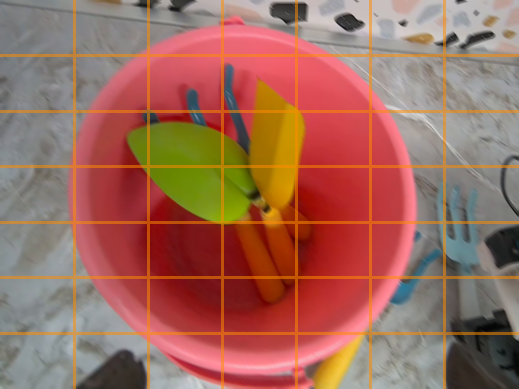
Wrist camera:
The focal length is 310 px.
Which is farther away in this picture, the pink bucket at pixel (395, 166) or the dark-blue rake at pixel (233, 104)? The farther one is the dark-blue rake.
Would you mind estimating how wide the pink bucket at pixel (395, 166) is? roughly 201mm
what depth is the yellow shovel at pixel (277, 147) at About 221mm from the camera.
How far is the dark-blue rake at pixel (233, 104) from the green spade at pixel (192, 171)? About 66mm, straight-line.
